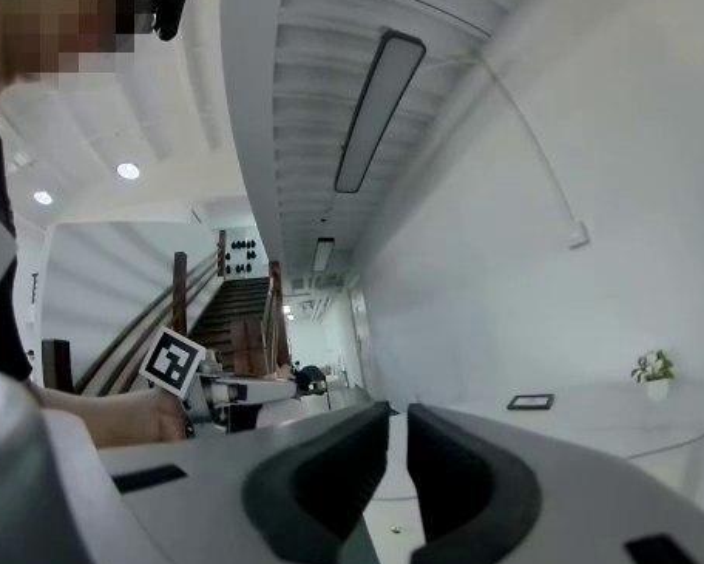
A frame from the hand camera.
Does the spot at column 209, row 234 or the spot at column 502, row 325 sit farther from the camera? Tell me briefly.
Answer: My answer is the spot at column 209, row 234.
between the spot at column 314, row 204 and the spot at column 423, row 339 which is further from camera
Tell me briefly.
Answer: The spot at column 314, row 204 is farther.
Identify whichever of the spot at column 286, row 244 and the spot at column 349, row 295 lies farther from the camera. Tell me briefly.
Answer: The spot at column 349, row 295 is the more distant one.
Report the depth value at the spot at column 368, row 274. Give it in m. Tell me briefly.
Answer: Approximately 3.39 m.
